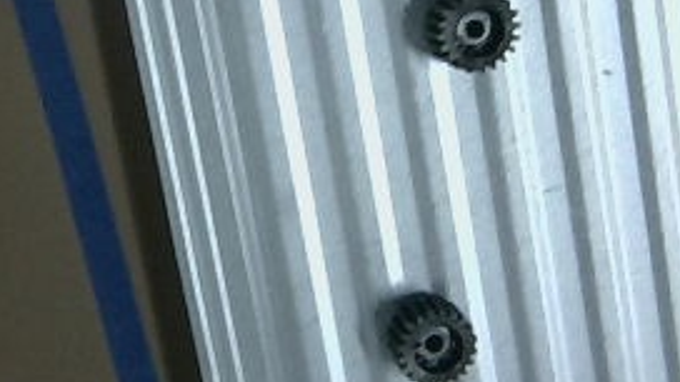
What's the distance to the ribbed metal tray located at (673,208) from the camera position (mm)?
310 mm
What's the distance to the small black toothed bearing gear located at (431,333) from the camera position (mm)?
297 mm
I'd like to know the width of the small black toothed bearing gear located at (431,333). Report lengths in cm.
2.1 cm
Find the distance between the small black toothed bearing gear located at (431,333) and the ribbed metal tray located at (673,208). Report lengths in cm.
7.5 cm
